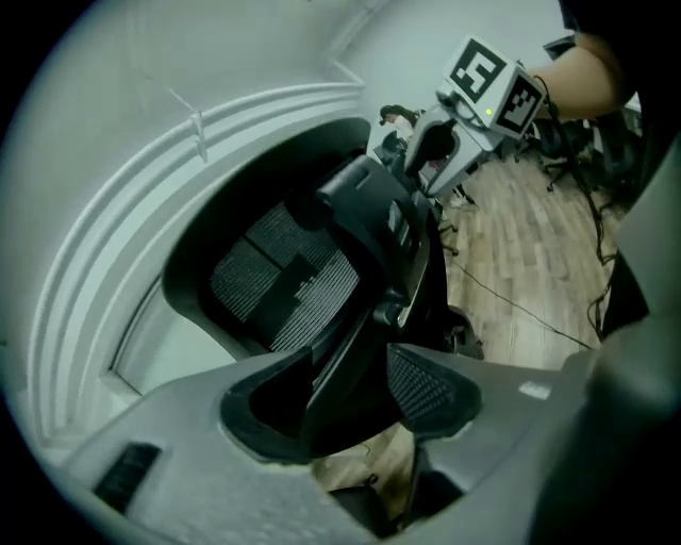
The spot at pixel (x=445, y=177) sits 17 cm from the camera.
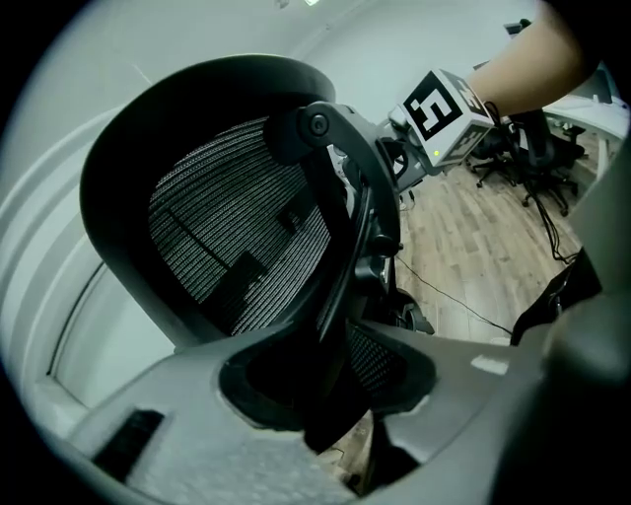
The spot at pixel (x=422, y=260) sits 109 cm from the camera.
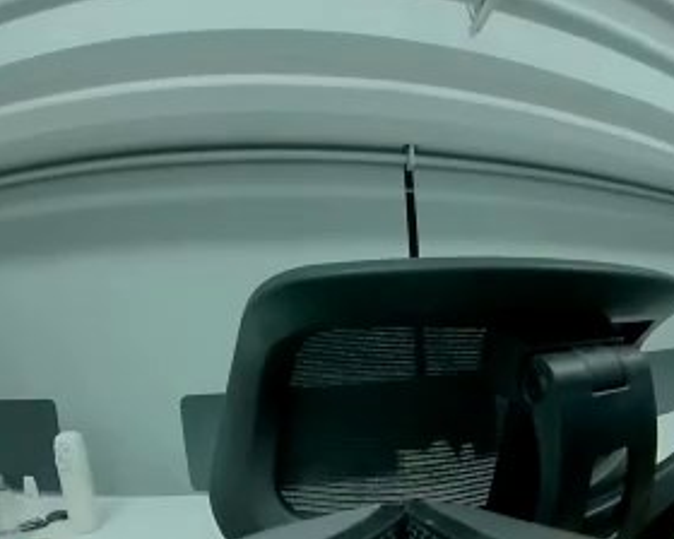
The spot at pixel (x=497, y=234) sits 124 cm from the camera.
